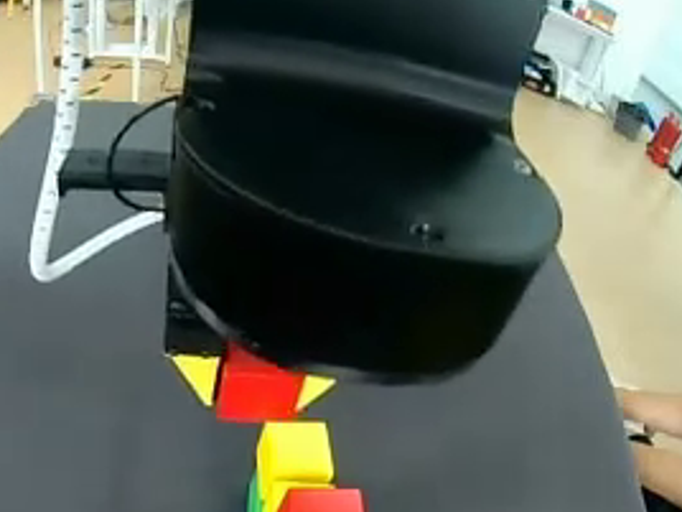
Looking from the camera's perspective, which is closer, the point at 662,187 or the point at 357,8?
the point at 357,8

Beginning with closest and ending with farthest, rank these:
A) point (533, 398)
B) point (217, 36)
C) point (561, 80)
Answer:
point (217, 36)
point (533, 398)
point (561, 80)

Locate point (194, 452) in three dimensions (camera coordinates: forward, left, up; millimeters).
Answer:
(315, 91, -123)

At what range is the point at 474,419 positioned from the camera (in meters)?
0.40

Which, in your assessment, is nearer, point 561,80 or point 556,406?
point 556,406

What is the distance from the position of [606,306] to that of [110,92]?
7.563 feet

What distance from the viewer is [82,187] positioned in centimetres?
13.6

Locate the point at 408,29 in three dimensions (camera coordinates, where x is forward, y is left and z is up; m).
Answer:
(0.096, -0.014, 0.043)

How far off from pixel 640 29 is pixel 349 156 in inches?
198.67

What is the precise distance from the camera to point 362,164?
0.08 metres

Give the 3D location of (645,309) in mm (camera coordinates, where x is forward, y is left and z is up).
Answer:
(2007, -1289, -152)

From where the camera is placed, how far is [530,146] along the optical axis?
2897 millimetres

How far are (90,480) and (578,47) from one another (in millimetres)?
4695

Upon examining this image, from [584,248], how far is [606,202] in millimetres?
667

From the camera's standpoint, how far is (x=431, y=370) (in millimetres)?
86

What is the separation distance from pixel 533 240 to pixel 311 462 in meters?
0.19

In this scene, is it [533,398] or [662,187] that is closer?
[533,398]

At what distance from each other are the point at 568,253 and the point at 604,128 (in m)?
2.21

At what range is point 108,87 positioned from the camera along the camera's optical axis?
2.32 meters

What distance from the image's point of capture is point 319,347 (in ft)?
0.26

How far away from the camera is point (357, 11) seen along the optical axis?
0.09 metres

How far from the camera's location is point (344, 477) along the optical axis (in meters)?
0.33

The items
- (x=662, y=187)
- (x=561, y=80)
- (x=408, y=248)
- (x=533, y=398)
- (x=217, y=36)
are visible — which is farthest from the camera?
(x=561, y=80)
